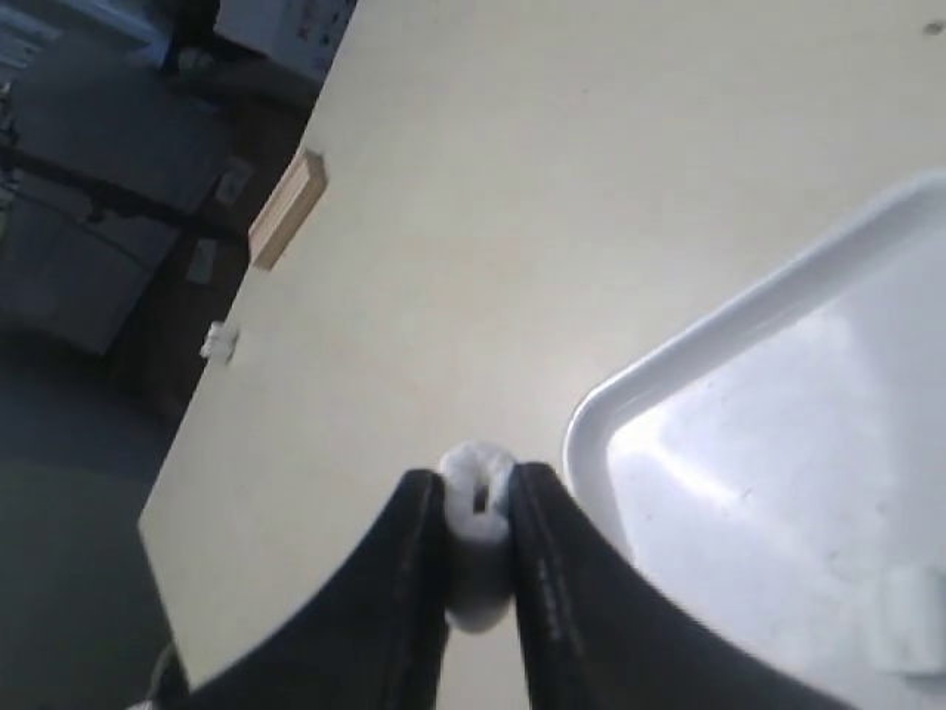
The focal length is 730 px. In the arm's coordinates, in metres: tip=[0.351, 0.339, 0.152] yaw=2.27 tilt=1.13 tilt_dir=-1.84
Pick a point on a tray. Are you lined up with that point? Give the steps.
Tray: at (760, 465)
Going straight down, the gripper lands at: (895, 614)
Offset right in the image ≈ -0.032 m
Offset up in the image ≈ 0.052 m
Image right, in the arm's axes = (cos(yaw), sin(yaw)) = (cos(2.27), sin(2.27)) = (-0.644, 0.765)
Image up, in the arm's axes = (-sin(yaw), cos(yaw)) = (-0.765, -0.644)
Move = offset right × image right + offset up × image up = -0.032 × (-0.644, 0.765) + 0.052 × (-0.765, -0.644) = (-0.019, -0.058) m
Goal = tip + move = (0.351, 0.339) + (-0.019, -0.058) = (0.332, 0.281) m
Length of the move = √((-0.019)² + (-0.058)²) = 0.061 m
Lined up (within 0.02 m)? 0.061 ≥ 0.02, so no
